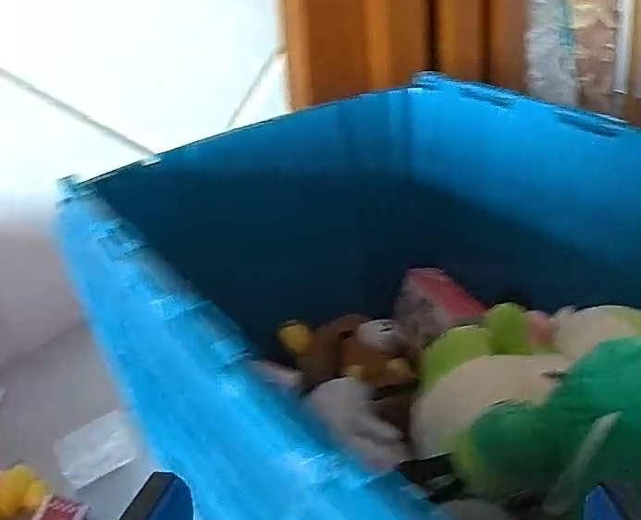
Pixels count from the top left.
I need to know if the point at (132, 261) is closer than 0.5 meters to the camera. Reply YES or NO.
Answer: YES
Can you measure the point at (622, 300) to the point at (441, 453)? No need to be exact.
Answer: 0.25 meters
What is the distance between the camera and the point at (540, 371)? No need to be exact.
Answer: 0.32 meters
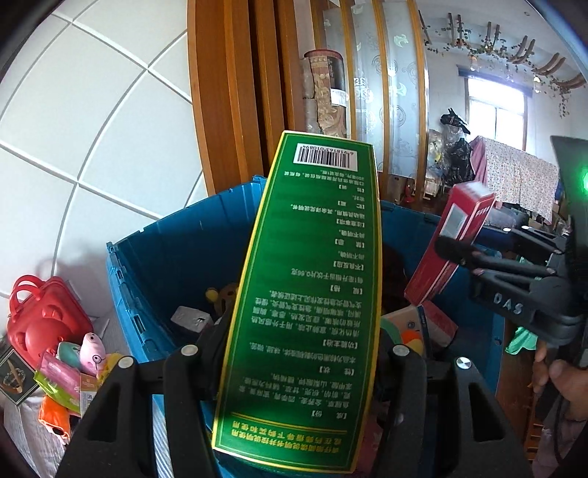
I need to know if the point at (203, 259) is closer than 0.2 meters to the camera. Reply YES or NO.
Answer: NO
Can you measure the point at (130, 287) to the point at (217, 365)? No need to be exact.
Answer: 0.24 meters
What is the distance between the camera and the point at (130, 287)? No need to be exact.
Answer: 0.23 meters
